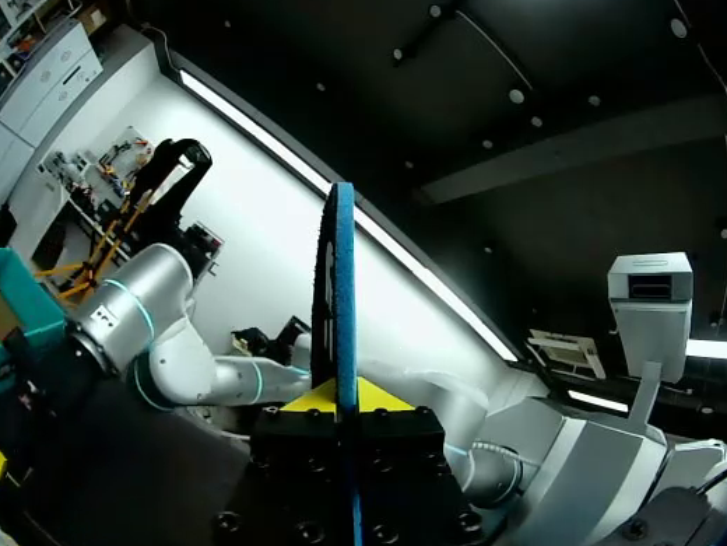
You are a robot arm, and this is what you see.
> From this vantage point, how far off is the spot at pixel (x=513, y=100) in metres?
The depth is 1.67 meters.
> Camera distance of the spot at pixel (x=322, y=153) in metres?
Its depth is about 2.90 meters.
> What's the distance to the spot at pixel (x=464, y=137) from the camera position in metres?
Its depth is about 2.37 meters.
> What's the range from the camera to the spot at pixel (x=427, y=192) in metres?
Looks like 2.97 meters.
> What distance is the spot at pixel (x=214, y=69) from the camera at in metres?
Depth: 2.35 meters.
